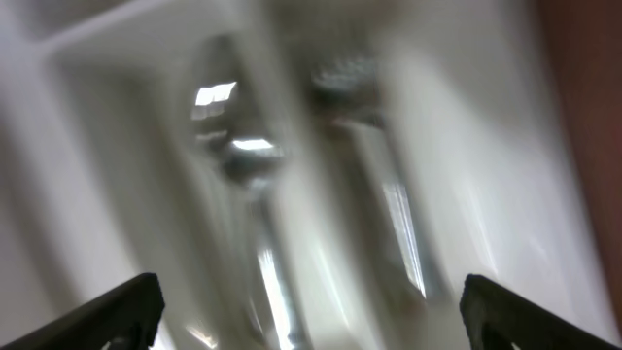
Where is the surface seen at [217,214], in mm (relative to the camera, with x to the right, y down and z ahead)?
(-60, 27, 207)

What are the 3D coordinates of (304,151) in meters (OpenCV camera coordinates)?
(-0.002, -0.014, 0.202)

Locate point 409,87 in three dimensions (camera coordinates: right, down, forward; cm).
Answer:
(6.5, -5.5, 20.2)

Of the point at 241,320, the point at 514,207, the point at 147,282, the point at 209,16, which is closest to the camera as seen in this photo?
the point at 147,282

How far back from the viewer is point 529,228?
0.19 metres

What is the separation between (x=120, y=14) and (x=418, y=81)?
17.0cm

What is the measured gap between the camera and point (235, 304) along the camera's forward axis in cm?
21.2

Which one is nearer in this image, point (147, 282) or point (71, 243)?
point (147, 282)

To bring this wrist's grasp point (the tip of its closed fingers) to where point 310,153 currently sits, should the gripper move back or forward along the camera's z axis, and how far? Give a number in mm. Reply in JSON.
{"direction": "forward", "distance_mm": 107}

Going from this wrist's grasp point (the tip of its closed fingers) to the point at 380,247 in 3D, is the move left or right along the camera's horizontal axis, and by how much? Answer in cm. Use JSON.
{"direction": "right", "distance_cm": 4.8}

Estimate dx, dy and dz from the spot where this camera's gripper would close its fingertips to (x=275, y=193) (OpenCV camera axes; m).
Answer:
(-0.021, -0.022, 0.111)

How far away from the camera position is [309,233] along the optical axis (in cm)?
20.8

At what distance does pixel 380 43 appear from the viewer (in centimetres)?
19.7

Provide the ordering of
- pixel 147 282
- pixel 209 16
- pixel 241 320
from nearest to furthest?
pixel 147 282, pixel 209 16, pixel 241 320

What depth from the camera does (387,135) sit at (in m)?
0.20

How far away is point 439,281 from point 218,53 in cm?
20.6

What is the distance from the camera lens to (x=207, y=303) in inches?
8.09

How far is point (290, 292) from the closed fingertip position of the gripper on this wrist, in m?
0.13

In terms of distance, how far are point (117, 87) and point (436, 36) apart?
0.19 metres

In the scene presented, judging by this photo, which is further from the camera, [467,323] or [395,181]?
[395,181]

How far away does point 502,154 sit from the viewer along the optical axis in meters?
0.19

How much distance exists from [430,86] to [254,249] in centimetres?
15.4

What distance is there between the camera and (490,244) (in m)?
0.20

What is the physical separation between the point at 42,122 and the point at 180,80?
0.09m

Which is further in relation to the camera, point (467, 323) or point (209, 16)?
point (209, 16)

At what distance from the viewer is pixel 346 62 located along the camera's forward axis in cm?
19.7

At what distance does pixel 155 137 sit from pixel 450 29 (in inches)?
7.56
